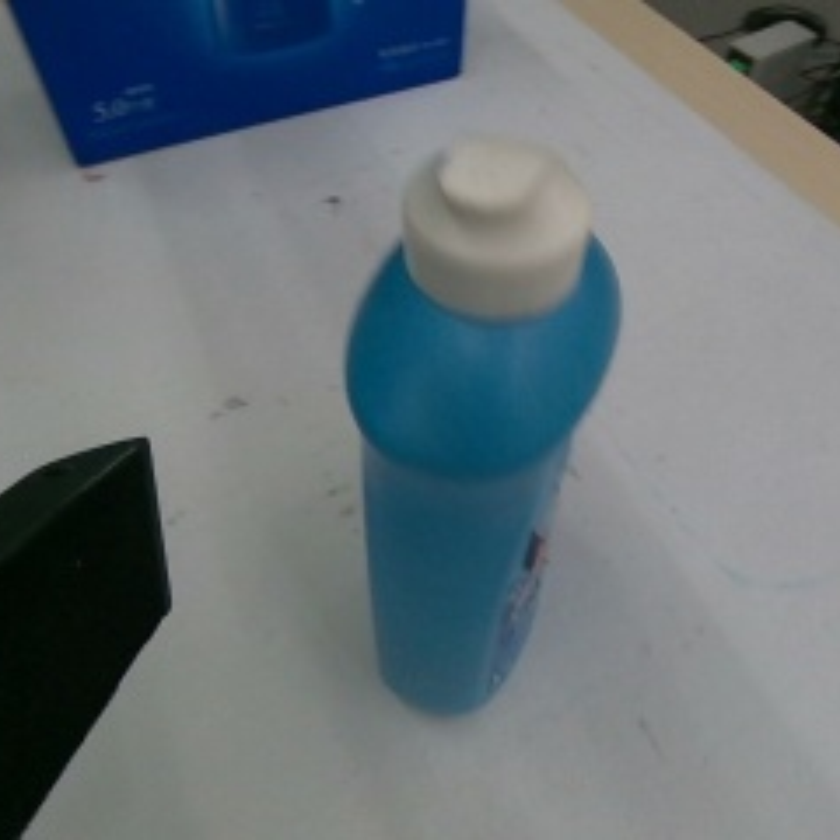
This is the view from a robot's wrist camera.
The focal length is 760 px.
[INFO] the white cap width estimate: 2.9 cm.
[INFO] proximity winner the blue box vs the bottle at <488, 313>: The bottle.
